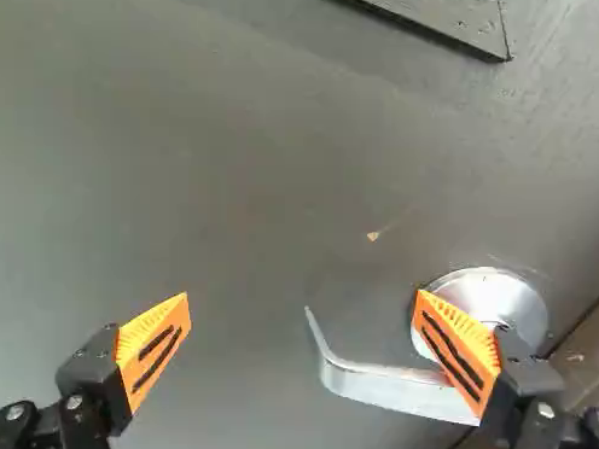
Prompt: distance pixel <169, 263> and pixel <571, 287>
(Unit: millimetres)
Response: approx 280 millimetres

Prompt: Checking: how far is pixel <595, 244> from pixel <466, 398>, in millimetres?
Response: My estimate is 140 millimetres.

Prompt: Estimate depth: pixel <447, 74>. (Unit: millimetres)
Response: Estimated at 160 millimetres.

